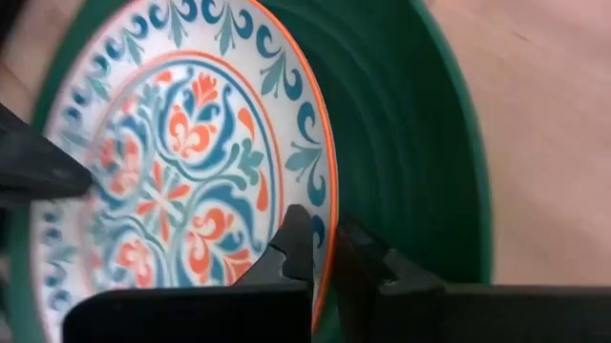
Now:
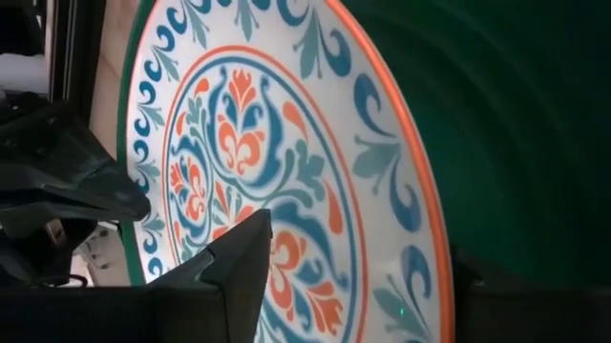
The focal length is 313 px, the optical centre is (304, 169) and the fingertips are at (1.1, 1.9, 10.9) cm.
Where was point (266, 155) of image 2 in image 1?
[214, 145]
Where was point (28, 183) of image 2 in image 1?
out of view
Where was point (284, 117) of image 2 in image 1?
[237, 119]
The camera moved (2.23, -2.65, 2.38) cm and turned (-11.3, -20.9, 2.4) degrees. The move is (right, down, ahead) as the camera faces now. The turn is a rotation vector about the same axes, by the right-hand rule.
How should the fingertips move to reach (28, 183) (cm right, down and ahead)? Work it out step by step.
Match in image 1: out of view, so can't triangulate
Depth ~ 16.6 cm
Right of the camera ~ -14.9 cm
Down from the camera ~ 0.8 cm
From the fingertips = (right, down, depth) - fingertips = (-14.9, 0.8, 16.6) - (1.1, 1.9, 10.9) = (-16.0, -1.1, 5.7) cm
If I closed now, would that point be between the fingertips? no
